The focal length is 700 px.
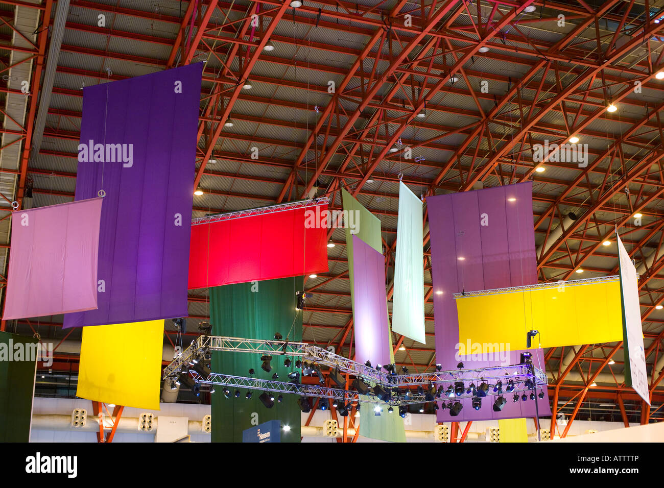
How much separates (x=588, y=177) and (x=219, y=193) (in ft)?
47.6

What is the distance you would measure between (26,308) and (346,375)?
56.2 feet

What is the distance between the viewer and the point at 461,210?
61.5ft

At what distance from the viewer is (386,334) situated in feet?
55.8

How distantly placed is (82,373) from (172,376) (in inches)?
161

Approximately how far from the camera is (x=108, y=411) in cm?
2625

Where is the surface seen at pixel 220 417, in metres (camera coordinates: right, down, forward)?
(-2.87, 4.45, 18.05)

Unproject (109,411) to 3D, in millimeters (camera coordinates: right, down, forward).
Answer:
(-8549, 6414, 26938)

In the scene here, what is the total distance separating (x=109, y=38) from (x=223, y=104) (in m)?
3.60

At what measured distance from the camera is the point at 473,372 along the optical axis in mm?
18828

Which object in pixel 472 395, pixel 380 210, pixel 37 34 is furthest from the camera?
pixel 380 210

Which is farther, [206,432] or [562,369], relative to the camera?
[562,369]

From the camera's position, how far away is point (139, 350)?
13758 mm

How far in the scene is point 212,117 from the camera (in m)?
20.4

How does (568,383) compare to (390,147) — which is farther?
(568,383)

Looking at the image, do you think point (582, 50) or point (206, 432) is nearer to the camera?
point (582, 50)

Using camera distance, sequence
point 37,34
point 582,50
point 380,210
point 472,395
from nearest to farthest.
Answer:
point 37,34 < point 472,395 < point 582,50 < point 380,210

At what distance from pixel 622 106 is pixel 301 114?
11.6 metres

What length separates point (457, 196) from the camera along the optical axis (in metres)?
18.9

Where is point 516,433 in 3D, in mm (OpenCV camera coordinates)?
(5269, 5400, 20047)

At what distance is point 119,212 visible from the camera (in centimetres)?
1138

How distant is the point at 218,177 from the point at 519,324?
11.7 meters

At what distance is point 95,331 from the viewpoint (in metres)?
14.0
